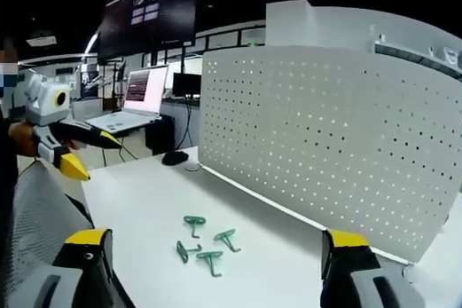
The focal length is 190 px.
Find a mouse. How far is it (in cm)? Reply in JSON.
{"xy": [174, 157], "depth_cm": 66.2}
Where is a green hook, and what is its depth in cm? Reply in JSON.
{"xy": [223, 236], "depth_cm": 31.6}
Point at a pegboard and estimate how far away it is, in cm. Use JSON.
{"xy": [356, 139], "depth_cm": 26.8}
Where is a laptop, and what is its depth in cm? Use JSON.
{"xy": [144, 88], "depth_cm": 86.1}
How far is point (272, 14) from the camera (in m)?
2.449
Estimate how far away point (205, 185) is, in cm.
51.7
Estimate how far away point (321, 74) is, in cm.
29.6
